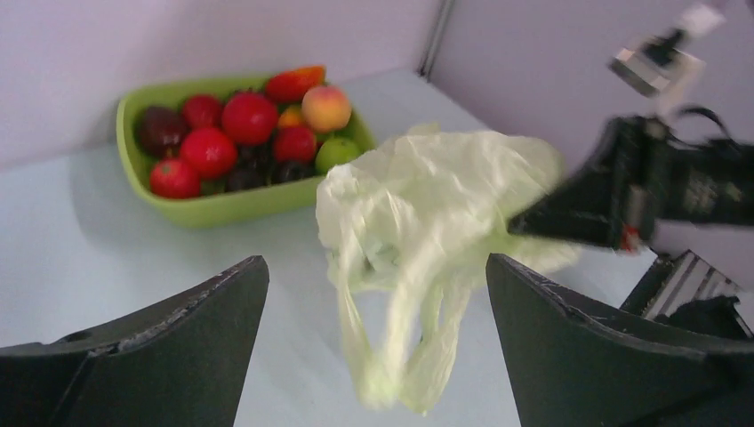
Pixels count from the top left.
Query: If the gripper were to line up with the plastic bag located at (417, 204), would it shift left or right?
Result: right
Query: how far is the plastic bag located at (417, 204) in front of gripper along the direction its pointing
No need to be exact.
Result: 11 centimetres
